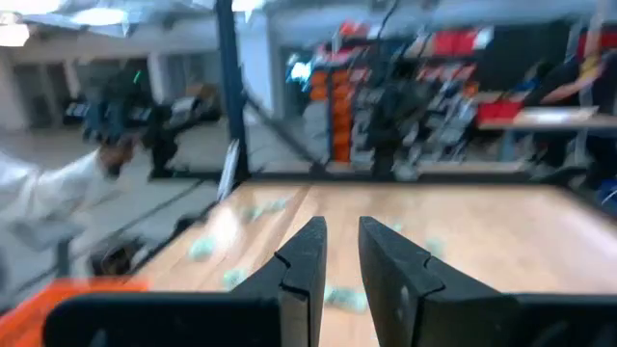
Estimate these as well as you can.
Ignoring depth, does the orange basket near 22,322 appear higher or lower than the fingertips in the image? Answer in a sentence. In the image, the orange basket near 22,322 appears lower than the fingertips.
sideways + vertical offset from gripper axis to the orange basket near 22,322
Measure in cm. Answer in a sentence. The alignment correction needed for the orange basket near 22,322 in the gripper's frame is 27.5 cm to the left and 16.9 cm down.
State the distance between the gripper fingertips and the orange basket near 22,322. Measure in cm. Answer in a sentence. The orange basket near 22,322 is located 34.5 cm from the end effector's fingertips.
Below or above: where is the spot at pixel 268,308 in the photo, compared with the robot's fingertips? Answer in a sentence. The spot at pixel 268,308 appears below the robot's fingertips in the photo.
